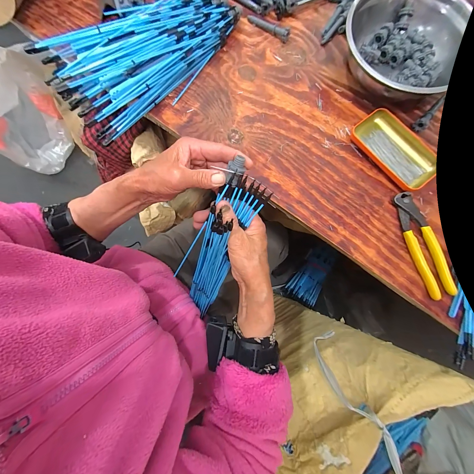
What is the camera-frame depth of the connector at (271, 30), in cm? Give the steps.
Edges: (247, 15), (288, 39)
Physical size across the line of sight: about 9.3 cm
Size in pixels = sqrt((288 - 247)^2 + (39 - 15)^2) = 48 px
Focal length: about 210 px
Depth = focal length * physical size / size in pixels = 210 * 9.3 / 48 = 40.7 cm
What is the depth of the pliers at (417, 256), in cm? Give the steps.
Edges: (397, 194), (441, 298)
Physical size across the line of sight: about 17.5 cm
Size in pixels = sqrt((441 - 397)^2 + (298 - 194)^2) = 113 px
Depth = focal length * physical size / size in pixels = 210 * 17.5 / 113 = 32.5 cm
